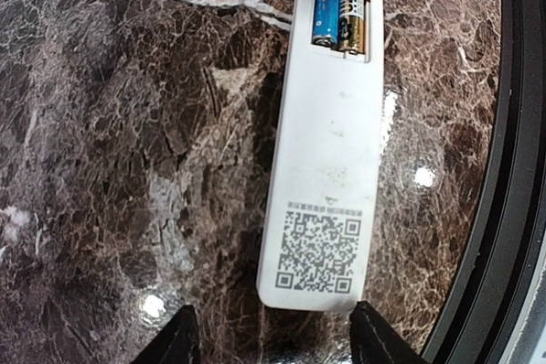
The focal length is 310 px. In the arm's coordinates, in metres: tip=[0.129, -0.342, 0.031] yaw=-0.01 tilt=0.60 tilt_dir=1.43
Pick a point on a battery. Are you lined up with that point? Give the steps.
Battery: at (352, 3)
Where the gripper would land if lowered straight down: (271, 301)
Error right in the image ≈ 0.032 m
Error up in the image ≈ 0.114 m
Image right, in the arm's axes = (cos(yaw), sin(yaw)) = (cos(-0.01), sin(-0.01)) = (1.000, -0.010)
Image up, in the arm's axes = (-sin(yaw), cos(yaw)) = (0.010, 1.000)
Move = error right * image right + error up * image up = 0.032 * (1.000, -0.010) + 0.114 * (0.010, 1.000) = (0.033, 0.114) m
Target = tip + move = (0.129, -0.342) + (0.033, 0.114) = (0.162, -0.228) m
Length of the move = sqrt(0.033^2 + 0.114^2) = 0.119 m
Lined up (within 0.02 m)? 0.119 >= 0.02, so no
